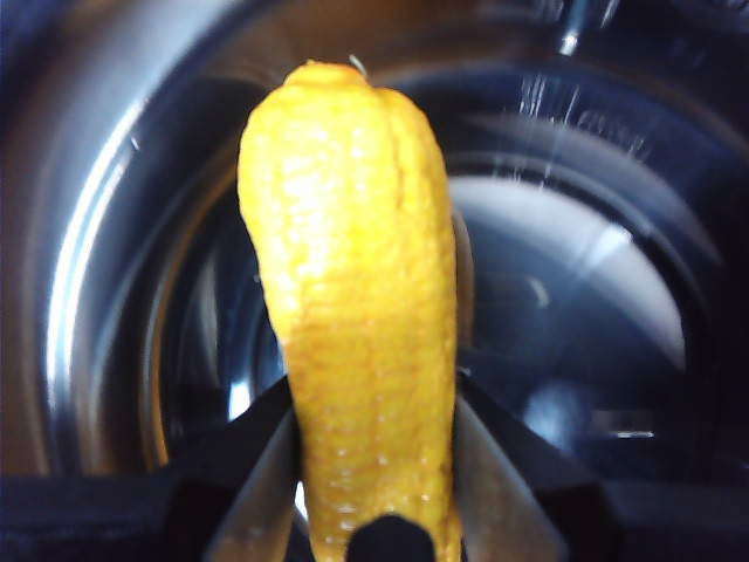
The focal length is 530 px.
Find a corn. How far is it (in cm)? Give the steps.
Location: (351, 316)
Edges: (272, 326), (456, 301)
Size in pixels = √((456 − 272)² + (326 − 301)²) = 186 px
Real size ≈ 3.6 cm
Distance from the camera = focal length × real size / size in pixels = 530 × 3.6 / 186 = 10.3 cm
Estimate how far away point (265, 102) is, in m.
0.095
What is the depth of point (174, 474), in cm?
7.8
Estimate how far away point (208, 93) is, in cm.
14.2
